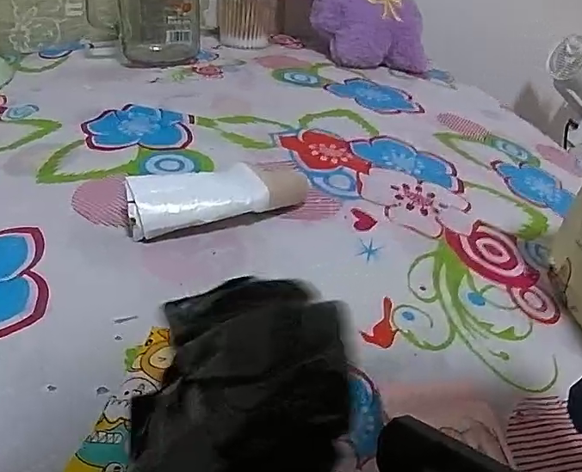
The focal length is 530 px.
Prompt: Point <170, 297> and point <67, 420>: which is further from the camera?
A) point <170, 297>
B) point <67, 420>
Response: A

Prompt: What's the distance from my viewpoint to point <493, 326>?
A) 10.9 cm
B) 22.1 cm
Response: B

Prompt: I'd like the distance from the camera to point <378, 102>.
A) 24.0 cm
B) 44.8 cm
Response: B

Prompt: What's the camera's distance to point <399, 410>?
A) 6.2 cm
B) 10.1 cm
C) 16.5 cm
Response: C

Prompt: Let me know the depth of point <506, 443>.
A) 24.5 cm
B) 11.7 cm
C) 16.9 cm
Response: C

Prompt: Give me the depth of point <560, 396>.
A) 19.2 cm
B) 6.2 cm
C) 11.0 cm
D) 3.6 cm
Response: A

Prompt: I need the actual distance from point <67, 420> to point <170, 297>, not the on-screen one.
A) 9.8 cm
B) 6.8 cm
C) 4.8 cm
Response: B

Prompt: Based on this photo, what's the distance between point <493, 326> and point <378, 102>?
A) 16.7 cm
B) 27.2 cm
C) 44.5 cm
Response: B

